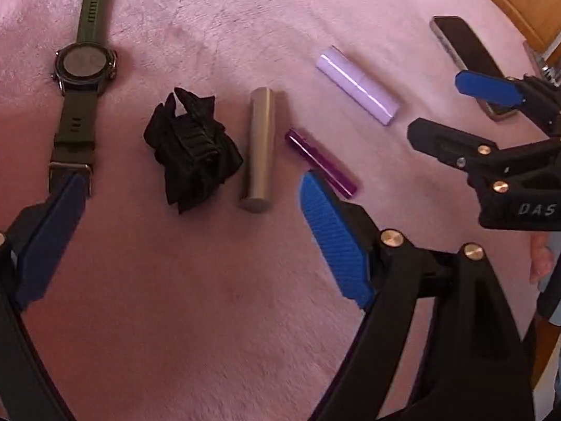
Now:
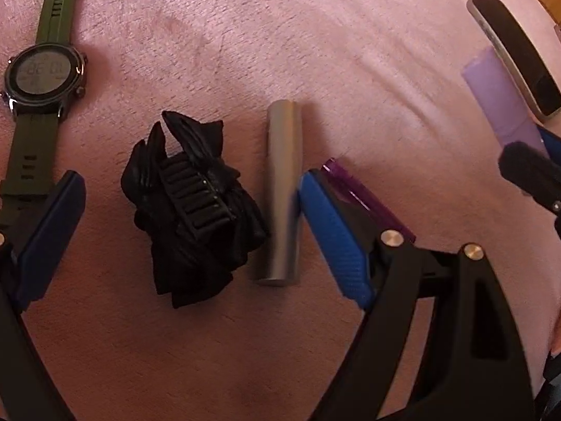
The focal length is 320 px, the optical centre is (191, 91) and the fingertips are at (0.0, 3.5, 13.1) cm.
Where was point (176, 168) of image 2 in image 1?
[182, 121]
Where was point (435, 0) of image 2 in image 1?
[398, 19]
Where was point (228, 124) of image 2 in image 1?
[221, 101]
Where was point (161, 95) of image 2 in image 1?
[172, 81]
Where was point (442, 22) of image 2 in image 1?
[401, 37]
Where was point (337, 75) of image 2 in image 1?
[303, 73]
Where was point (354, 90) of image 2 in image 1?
[316, 85]
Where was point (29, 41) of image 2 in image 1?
[71, 39]
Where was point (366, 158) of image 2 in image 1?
[324, 132]
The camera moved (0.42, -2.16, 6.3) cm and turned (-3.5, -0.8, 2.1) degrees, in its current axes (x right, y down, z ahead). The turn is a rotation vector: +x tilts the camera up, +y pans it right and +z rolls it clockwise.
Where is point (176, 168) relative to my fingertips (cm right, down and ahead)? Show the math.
In image 1: (182, 121)
Lens distortion: small
With the camera's turn undone = (182, 121) rotated by (3.5, 0.8, -2.1) degrees = (187, 102)
Shift in y = 102 − 168 = -66 px
Pixels from centre = 102 − 91 = 11 px
Depth = (focal length × move down − pixels from centre × move ahead) / shift = (320 × (-2.16) − 11 × 6.3) / (-66) = (-691.2 − 69.3) / (-66) = -760.5 / (-66) = 11.5 cm
Right of the camera = (x − centre x) × depth / focal length = (176 − 191) × 11.5 / 320 = -0.5 cm
Down from the camera = (y − centre y) × depth / focal length = (168 − 91) × 11.5 / 320 = 2.8 cm
Offset = (right, down, depth) − fingertips = (-0.5, 2.8, 11.5) − (0.0, 3.5, 13.1) = (-0.5, -0.7, -1.6) cm
Between the fingers? maybe
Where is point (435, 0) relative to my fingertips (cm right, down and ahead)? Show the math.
In image 1: (398, 19)
Lens distortion: too large to triangulate
Depth ≈ 22.1 cm
Right of the camera ≈ 22.4 cm
Down from the camera ≈ -8.4 cm
Offset = (right, down, depth) − fingertips = (22.4, -8.4, 22.1) − (0.0, 3.5, 13.1) = (22.4, -11.9, 9.0) cm
Between the fingers? no
